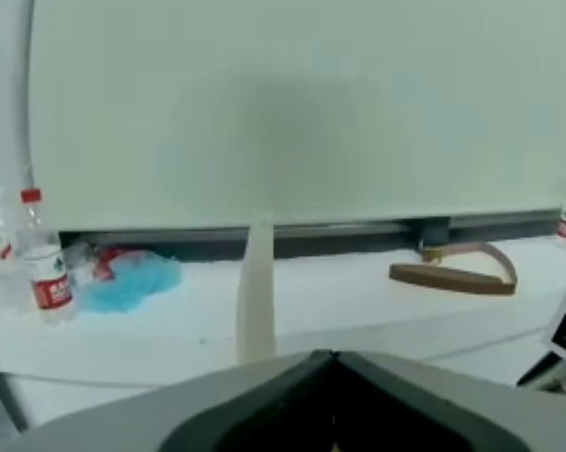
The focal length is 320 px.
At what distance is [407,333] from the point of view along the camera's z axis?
20.01 inches

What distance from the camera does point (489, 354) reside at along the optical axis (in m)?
0.49

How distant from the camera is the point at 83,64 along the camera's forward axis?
0.53 m

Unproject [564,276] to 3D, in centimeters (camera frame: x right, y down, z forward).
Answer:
(63.7, 12.9, 56.0)

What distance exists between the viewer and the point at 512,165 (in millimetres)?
671

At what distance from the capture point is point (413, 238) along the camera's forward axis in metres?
0.78

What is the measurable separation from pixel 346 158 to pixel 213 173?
270 mm

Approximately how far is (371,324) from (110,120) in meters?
0.61

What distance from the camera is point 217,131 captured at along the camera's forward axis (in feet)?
1.96

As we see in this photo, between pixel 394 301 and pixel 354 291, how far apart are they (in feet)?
0.27

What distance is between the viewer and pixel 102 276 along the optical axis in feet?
2.00

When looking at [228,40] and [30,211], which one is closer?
[30,211]

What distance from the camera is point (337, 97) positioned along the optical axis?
59.3 cm

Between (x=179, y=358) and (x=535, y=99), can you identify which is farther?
(x=535, y=99)

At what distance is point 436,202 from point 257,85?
47.8 centimetres

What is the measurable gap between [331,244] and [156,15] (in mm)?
634

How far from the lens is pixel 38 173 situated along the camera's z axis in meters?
0.59

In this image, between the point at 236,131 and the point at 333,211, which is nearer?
the point at 236,131

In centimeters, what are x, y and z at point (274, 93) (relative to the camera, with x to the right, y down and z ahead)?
(-2.0, -25.5, 58.1)

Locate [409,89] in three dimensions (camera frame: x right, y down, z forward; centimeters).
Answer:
(26.2, -28.9, 59.5)

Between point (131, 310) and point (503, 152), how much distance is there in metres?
0.89
